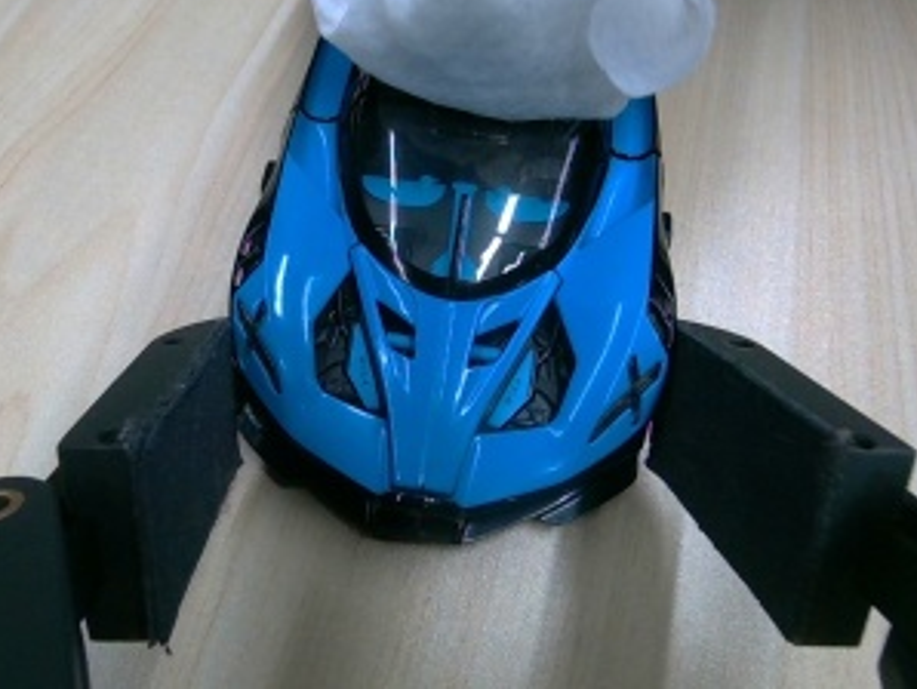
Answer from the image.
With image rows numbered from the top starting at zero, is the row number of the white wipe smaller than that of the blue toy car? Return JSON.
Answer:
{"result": "yes"}
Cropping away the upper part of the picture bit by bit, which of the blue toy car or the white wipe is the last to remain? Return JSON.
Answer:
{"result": "the blue toy car"}
